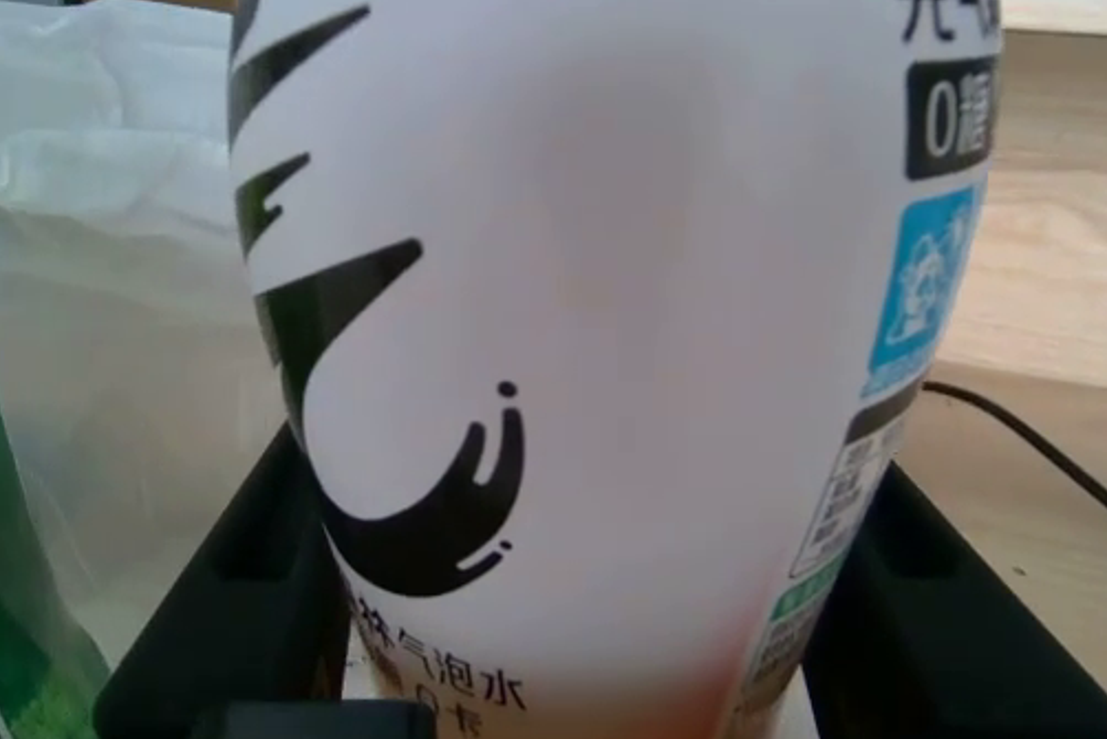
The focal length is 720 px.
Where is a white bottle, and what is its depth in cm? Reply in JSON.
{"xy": [600, 325], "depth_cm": 5.3}
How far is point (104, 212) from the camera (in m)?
0.149
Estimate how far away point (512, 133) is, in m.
0.048
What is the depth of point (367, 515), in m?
0.068
